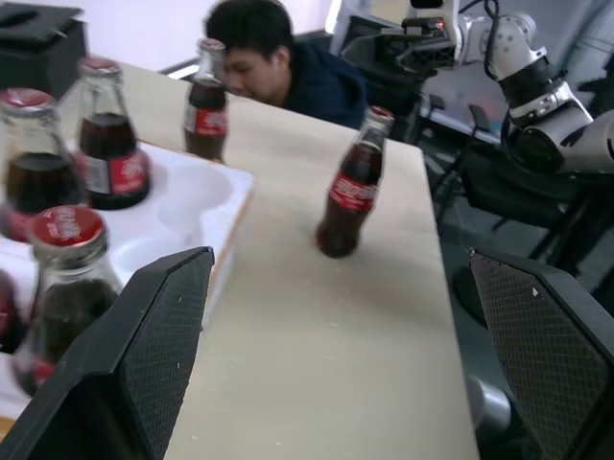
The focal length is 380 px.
Where along the depth axis is point (221, 329), counting from the camera?
[A] 34 centimeters
[B] 20 centimeters
[C] 12 centimeters
A

What distance separates point (556, 129) from the camera?
[A] 82 centimeters
[B] 43 centimeters
B

Next, the distance between point (556, 129) and point (295, 223).
[A] 47 centimeters
[B] 32 centimeters
[C] 22 centimeters
B

Could you estimate how far point (142, 312) is from the camera?
[A] 6 centimeters
[B] 4 centimeters
A

Tell me the distance from the viewpoint to point (105, 264).
[A] 17 centimeters
[B] 36 centimeters
[C] 25 centimeters
A

What is the Euclidean distance between point (308, 236) and point (142, 312)?
[A] 68 centimeters
[B] 114 centimeters
[C] 41 centimeters
[D] 189 centimeters
C

Guess how far point (308, 236) is from the lens.
[A] 47 centimeters
[B] 73 centimeters
[C] 20 centimeters
[D] 31 centimeters
A

